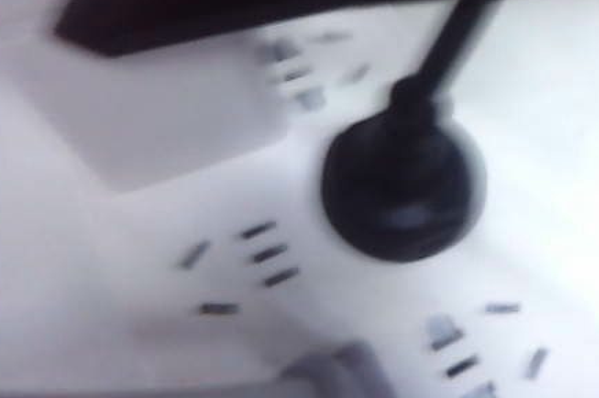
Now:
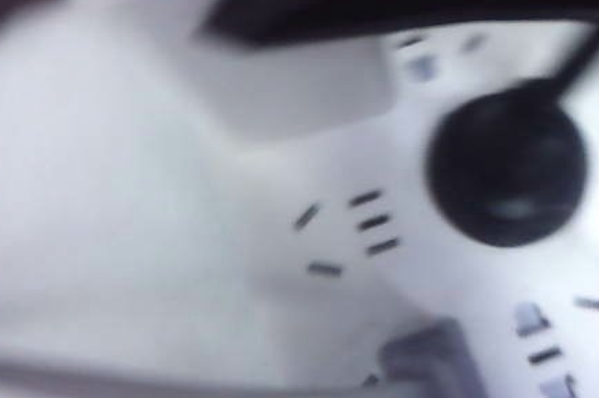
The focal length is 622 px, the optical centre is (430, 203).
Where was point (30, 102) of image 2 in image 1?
out of view
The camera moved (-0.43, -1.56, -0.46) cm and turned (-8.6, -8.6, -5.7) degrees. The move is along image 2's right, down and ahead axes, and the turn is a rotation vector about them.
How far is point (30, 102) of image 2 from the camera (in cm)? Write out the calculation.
In image 1: out of view, so can't triangulate
Depth ≈ 18.0 cm
